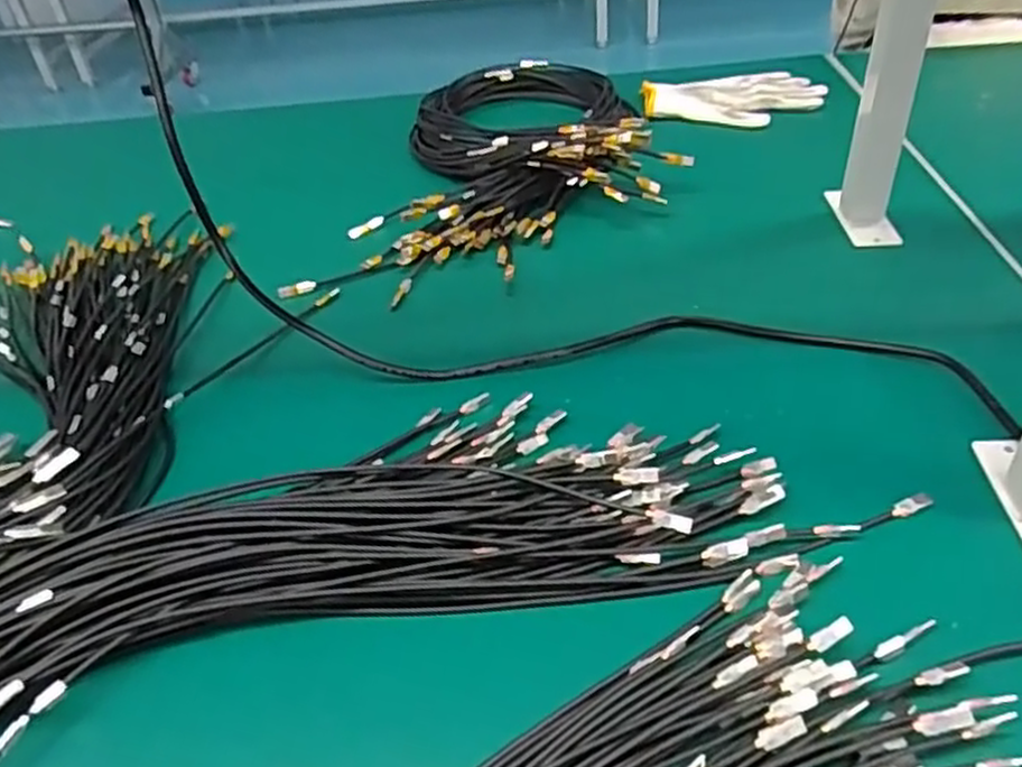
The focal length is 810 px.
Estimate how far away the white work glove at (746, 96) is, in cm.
91.6
